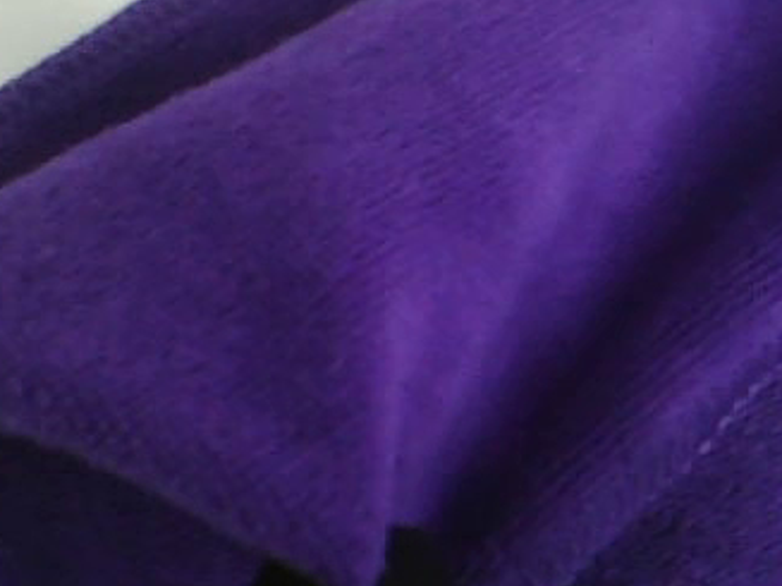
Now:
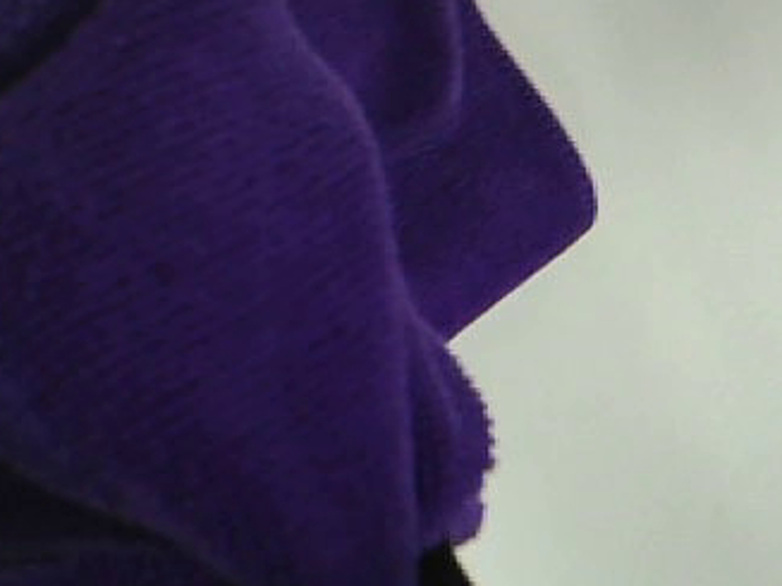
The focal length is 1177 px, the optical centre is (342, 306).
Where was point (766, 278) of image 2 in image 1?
out of view
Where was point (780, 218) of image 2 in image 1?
out of view
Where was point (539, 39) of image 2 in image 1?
out of view
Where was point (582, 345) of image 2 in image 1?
out of view
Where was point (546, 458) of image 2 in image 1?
out of view
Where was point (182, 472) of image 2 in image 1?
moved
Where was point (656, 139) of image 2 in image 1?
out of view
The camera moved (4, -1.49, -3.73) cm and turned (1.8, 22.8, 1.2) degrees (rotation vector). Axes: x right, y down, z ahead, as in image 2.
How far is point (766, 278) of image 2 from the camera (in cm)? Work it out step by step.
In image 1: out of view, so can't triangulate
Estimated depth ≈ 35.5 cm
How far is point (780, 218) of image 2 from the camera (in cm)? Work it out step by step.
In image 1: out of view, so can't triangulate
Estimated depth ≈ 36.2 cm
